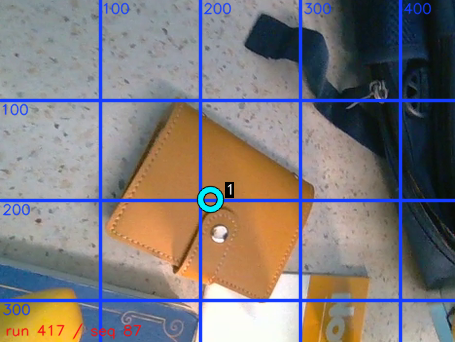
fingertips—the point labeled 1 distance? approx. 11.3 centimeters
